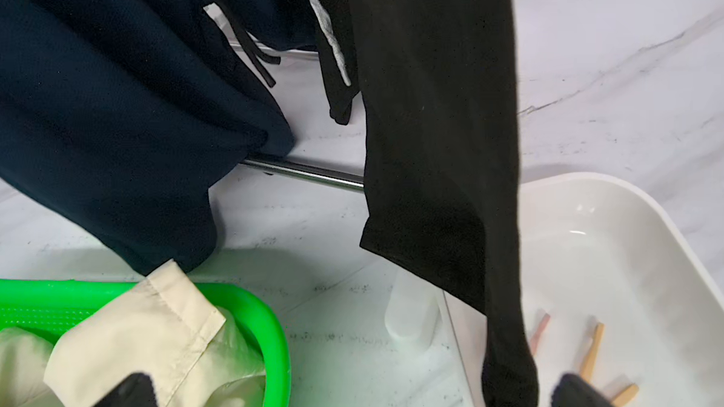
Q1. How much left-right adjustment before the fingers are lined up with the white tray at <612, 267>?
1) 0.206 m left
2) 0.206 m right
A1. 2) 0.206 m right

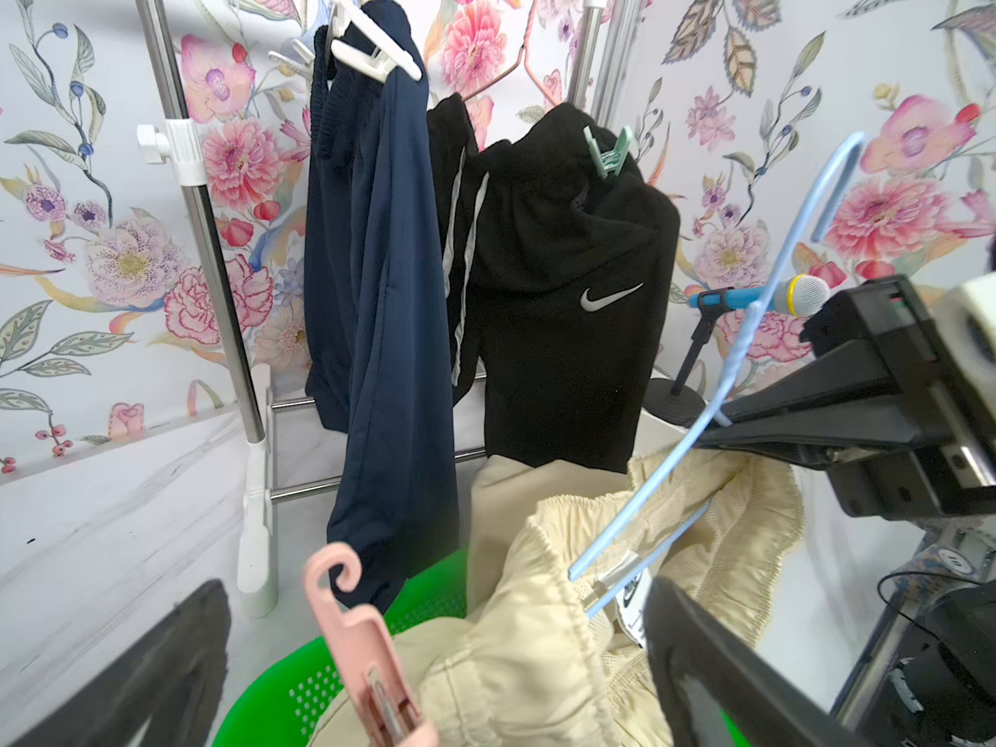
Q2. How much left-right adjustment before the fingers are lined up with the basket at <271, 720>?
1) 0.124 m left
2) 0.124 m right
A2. 1) 0.124 m left

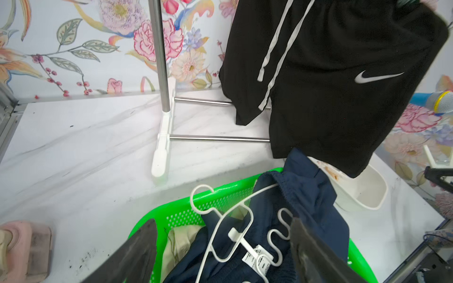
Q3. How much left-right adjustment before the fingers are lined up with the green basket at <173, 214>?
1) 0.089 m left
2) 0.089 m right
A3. 1) 0.089 m left

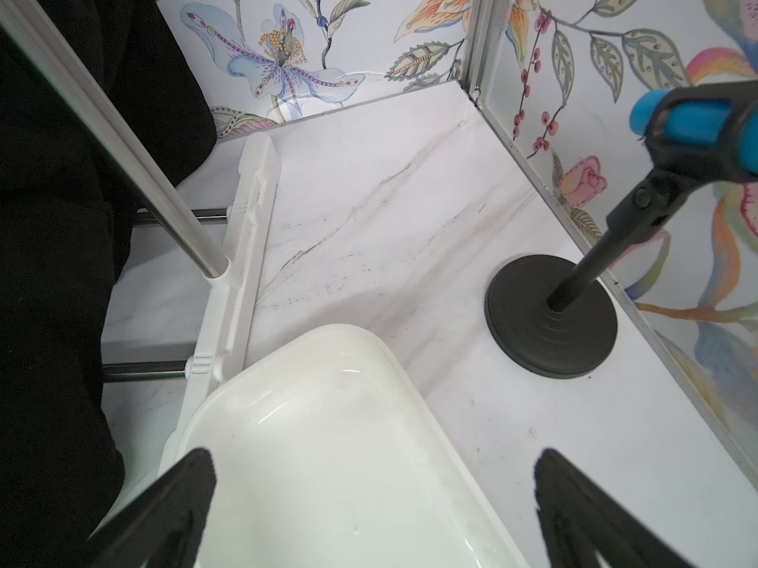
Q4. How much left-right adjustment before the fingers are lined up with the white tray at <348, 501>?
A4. 0.019 m left

